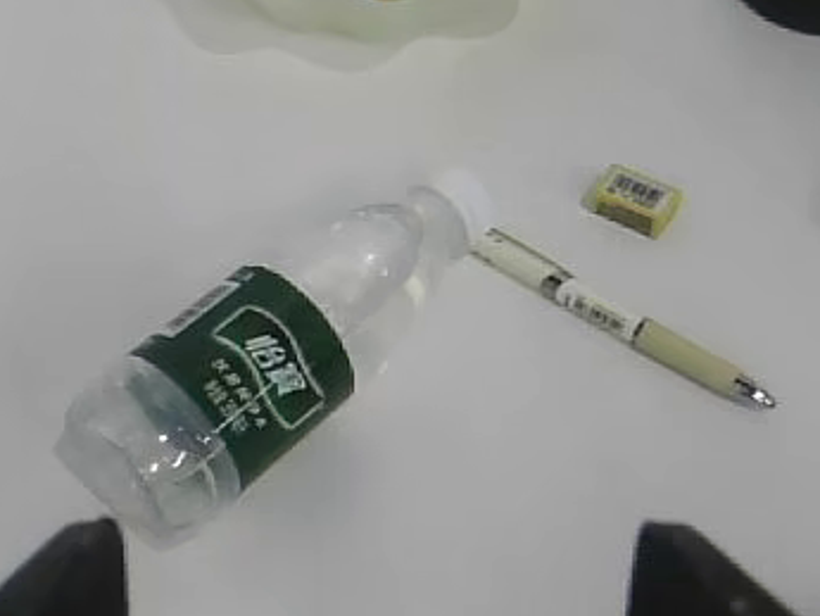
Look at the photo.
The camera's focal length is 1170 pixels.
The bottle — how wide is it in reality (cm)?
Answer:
5.5
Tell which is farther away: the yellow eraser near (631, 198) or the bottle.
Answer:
yellow eraser
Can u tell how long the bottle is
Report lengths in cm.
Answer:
17.5
